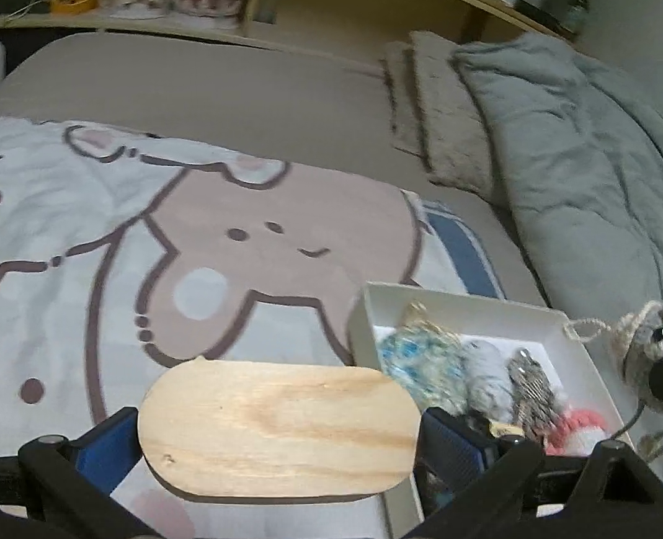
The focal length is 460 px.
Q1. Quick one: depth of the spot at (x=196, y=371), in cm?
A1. 12.5cm.

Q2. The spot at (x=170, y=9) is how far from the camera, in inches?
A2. 37.8in.

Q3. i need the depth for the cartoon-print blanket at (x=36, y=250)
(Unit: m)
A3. 0.367m.

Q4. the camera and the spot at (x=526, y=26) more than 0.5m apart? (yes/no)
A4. Yes.

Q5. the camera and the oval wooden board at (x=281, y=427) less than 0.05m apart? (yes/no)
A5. No.

